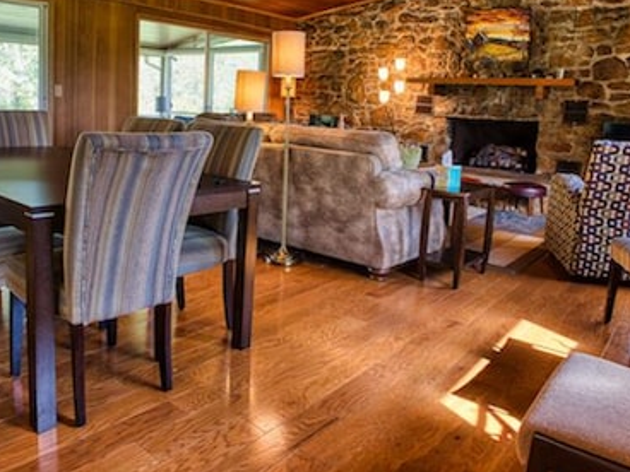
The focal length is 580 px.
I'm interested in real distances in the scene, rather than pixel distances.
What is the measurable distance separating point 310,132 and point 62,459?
262 centimetres

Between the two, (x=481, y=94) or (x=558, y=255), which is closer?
(x=558, y=255)

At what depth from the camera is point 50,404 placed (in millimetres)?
2030

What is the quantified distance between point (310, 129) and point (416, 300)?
1.39m

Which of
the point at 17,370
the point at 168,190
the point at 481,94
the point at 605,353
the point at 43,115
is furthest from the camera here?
the point at 481,94

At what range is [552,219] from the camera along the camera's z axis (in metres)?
4.42

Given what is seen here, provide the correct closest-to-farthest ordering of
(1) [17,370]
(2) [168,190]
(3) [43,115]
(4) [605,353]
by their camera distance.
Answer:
(2) [168,190] → (1) [17,370] → (4) [605,353] → (3) [43,115]

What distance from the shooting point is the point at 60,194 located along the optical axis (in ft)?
6.83

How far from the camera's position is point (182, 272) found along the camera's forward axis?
251cm

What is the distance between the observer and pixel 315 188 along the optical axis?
3.89m

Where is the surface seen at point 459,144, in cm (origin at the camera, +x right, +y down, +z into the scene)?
(191, -122, 755)

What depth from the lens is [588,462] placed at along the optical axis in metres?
1.29

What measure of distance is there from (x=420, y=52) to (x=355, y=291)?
200 inches

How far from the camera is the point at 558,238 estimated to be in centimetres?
424

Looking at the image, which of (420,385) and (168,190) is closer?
(168,190)

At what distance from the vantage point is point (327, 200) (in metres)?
3.85

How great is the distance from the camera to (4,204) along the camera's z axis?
1999mm

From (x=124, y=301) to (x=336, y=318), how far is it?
132 centimetres

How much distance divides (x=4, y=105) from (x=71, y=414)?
4.50 metres

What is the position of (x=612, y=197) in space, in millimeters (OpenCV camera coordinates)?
(1846, -249, 3600)

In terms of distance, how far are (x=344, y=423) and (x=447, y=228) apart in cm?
259

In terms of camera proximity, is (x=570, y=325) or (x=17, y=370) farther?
(x=570, y=325)

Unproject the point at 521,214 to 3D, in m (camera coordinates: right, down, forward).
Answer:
(2.18, -0.24, 6.12)
